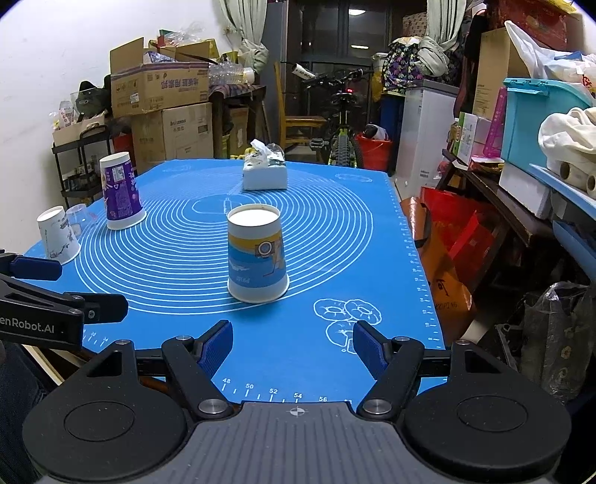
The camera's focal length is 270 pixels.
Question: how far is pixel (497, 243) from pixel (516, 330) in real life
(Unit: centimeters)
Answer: 27.4

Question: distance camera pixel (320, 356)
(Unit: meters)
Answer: 0.231

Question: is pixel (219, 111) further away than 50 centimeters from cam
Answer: Yes

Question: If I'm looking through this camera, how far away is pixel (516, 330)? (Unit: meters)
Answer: 0.442

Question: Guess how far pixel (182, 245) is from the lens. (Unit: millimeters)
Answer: 373

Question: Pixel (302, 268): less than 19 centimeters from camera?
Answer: No

